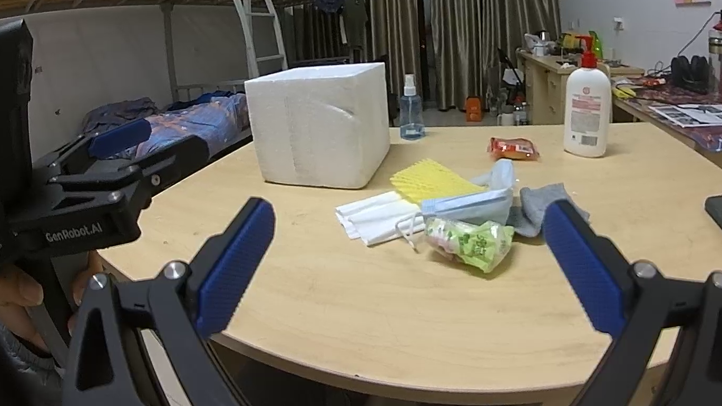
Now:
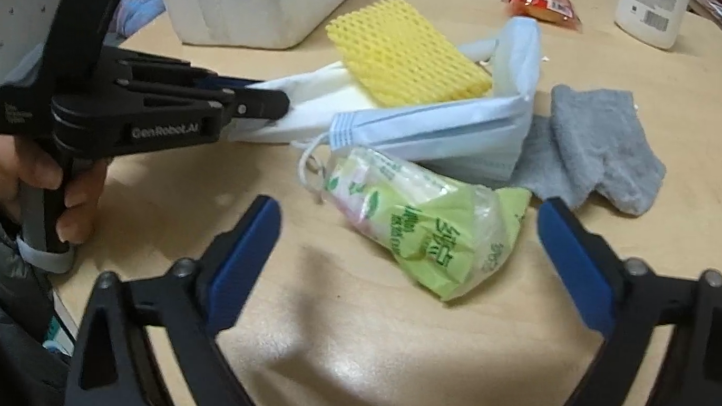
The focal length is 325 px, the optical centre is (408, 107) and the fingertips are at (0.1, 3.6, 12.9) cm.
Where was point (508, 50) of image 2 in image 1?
[498, 174]
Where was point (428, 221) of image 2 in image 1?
[473, 236]
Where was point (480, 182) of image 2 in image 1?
[493, 221]
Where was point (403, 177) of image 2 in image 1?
[459, 225]
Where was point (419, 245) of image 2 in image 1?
[471, 248]
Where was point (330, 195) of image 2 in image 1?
[428, 237]
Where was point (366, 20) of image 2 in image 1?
[413, 172]
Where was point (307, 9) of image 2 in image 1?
[370, 164]
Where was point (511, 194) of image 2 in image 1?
[506, 228]
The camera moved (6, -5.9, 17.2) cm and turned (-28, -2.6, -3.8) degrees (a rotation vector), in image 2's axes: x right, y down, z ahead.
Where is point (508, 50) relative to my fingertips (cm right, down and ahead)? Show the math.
In image 1: (498, 174)
Lens distortion: too large to triangulate
Estimated depth ≈ 16.3 cm
Right of the camera ≈ 5.3 cm
Down from the camera ≈ -3.0 cm
Offset = (right, down, depth) - fingertips = (5.3, -3.0, 16.3) - (0.1, 3.6, 12.9) = (5.2, -6.6, 3.4) cm
Would closing now pinch that exact spot? no
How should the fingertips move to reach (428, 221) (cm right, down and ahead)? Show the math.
In image 1: (473, 236)
Lens distortion: too large to triangulate
Estimated depth ≈ 10.8 cm
Right of the camera ≈ 0.7 cm
Down from the camera ≈ 4.0 cm
Offset = (right, down, depth) - fingertips = (0.7, 4.0, 10.8) - (0.1, 3.6, 12.9) = (0.6, 0.4, -2.1) cm
Would closing now pinch that exact spot? yes
